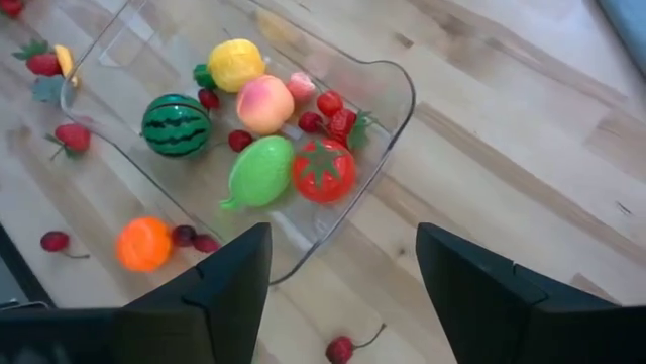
Operator: Sweeping upward from the bottom border of the picture, would the small red cherry at (240, 138) be reached before the yellow fruit at (236, 64)?
Robot: yes
Operator: If a banner gradually covered the image from the top down, which of the yellow fruit at (236, 64) or the small red cherry at (240, 138) would be hidden first?
Robot: the yellow fruit
